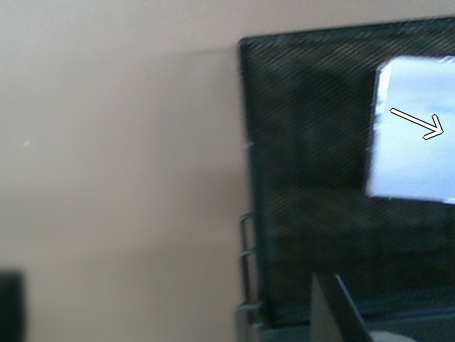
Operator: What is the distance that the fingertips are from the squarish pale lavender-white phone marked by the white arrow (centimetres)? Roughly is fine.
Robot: 20cm
